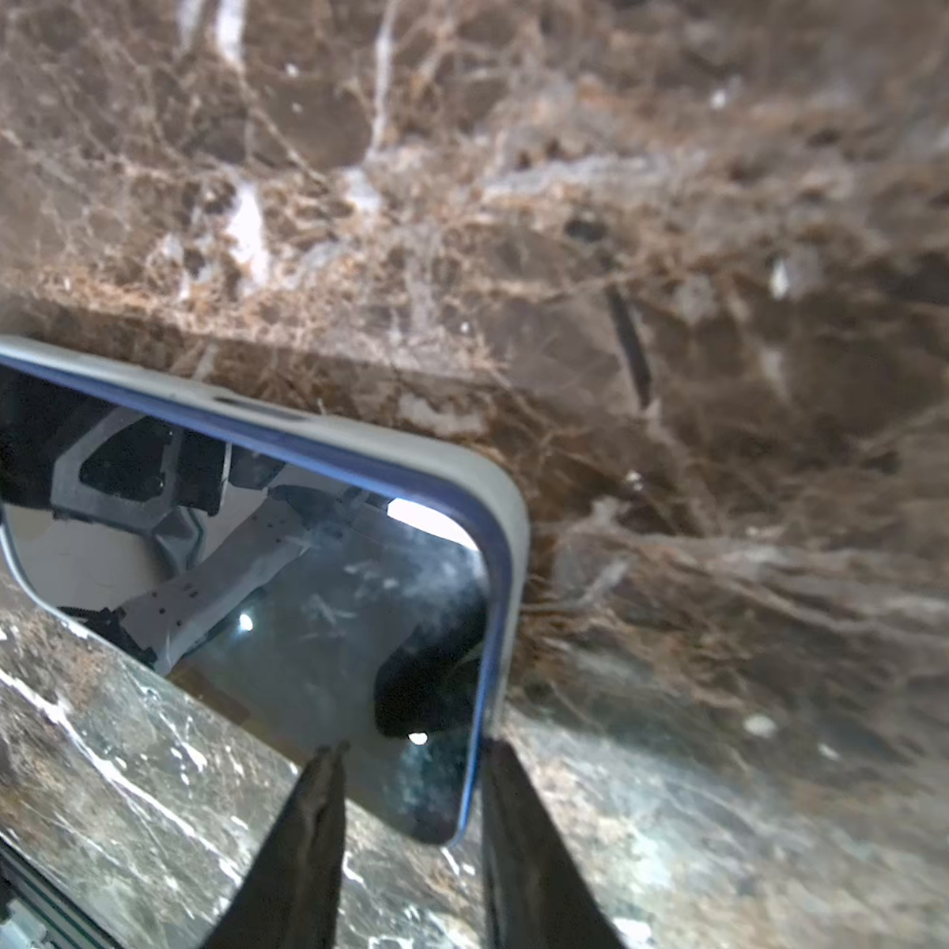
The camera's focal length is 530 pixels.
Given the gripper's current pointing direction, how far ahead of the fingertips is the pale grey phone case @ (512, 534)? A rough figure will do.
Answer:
8 mm.
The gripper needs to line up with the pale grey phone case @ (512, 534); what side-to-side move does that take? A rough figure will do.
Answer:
Should be 17 mm to the right.
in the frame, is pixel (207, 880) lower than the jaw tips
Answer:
Yes.
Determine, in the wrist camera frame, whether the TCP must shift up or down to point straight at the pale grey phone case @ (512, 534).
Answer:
The gripper should go up.
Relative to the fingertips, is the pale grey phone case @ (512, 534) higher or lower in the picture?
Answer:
In the picture, the pale grey phone case @ (512, 534) appears higher than the fingertips.
